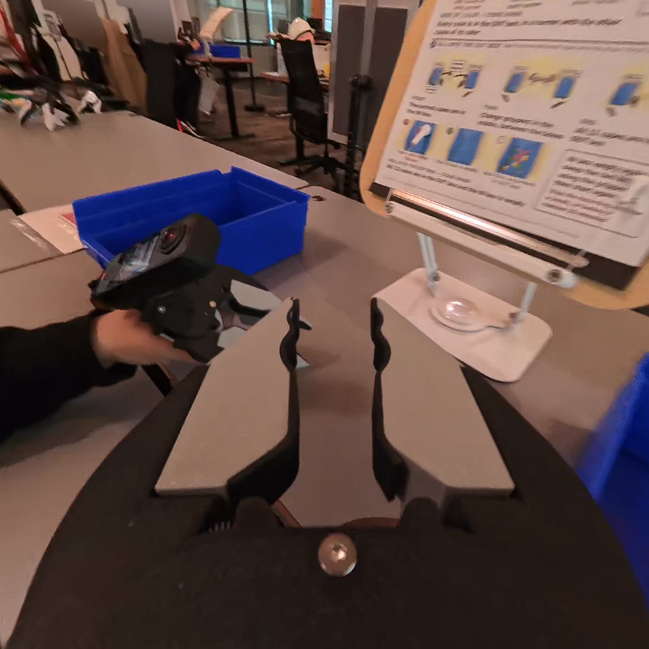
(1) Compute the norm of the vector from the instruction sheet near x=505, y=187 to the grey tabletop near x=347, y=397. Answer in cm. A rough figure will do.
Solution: 27 cm
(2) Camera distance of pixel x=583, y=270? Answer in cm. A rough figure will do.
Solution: 28 cm
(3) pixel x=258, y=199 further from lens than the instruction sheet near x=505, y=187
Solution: yep
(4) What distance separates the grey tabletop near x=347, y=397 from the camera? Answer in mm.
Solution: 359 mm
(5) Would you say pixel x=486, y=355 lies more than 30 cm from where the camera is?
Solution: yep
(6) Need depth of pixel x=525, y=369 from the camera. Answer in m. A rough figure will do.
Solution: 0.39 m
